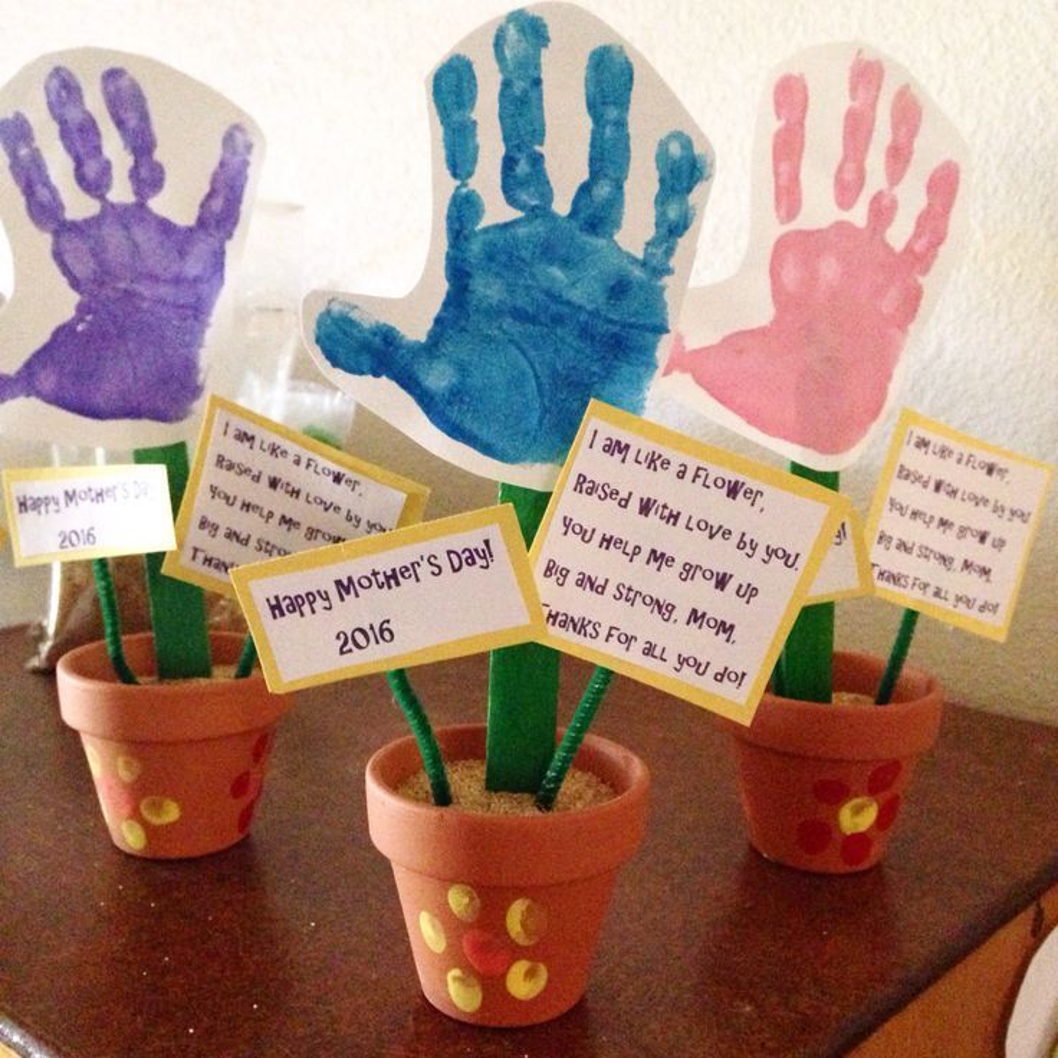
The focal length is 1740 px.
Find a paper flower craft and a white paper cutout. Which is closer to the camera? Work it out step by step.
Paper flower craft: at (529, 265), depth ≈ 47.3 cm
White paper cutout: at (827, 260), depth ≈ 53.9 cm
Compare the depths: 47.3 < 53.9
Answer: paper flower craft
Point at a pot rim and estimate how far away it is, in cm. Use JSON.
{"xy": [506, 833], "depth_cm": 45.5}
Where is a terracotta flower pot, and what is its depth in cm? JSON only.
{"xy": [505, 883], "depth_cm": 45.9}
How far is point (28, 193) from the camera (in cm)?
55.2
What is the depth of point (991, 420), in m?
0.70
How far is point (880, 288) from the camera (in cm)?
55.5
